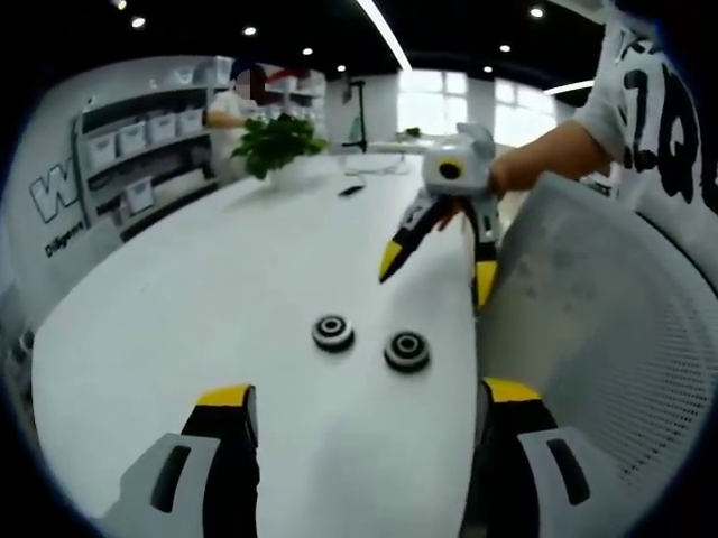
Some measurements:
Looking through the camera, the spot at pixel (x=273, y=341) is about 9.7 inches away.
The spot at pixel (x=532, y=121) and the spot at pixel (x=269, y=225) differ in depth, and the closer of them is the spot at pixel (x=269, y=225).
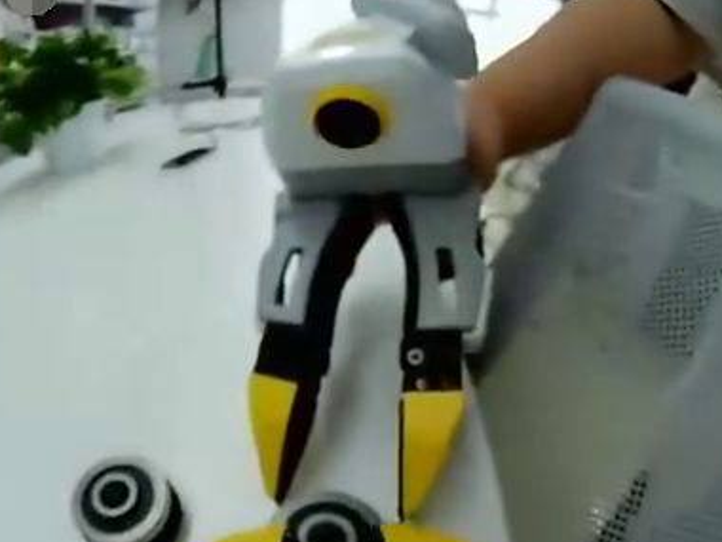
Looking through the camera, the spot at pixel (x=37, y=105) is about 19.6 inches away.
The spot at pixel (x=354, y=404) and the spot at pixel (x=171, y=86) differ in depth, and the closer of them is the spot at pixel (x=354, y=404).
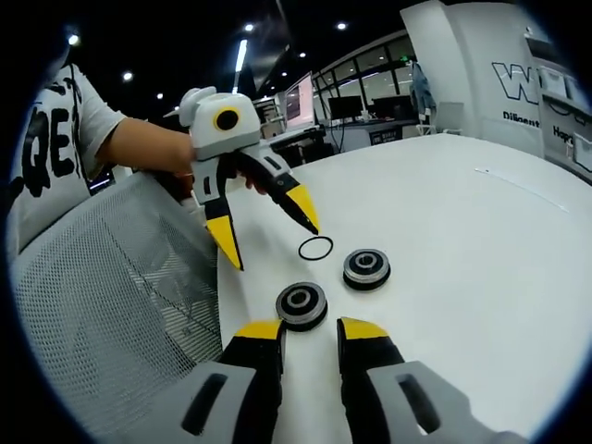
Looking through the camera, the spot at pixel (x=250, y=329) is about 3.6 inches away.
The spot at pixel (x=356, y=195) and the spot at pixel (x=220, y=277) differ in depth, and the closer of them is the spot at pixel (x=220, y=277).
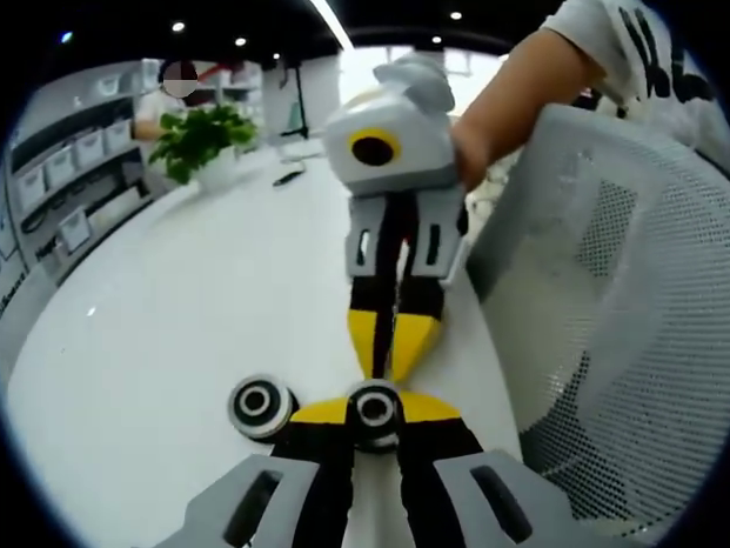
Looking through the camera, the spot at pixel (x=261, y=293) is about 9.1 inches away.
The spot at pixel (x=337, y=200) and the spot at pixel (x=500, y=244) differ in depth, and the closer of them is the spot at pixel (x=500, y=244).
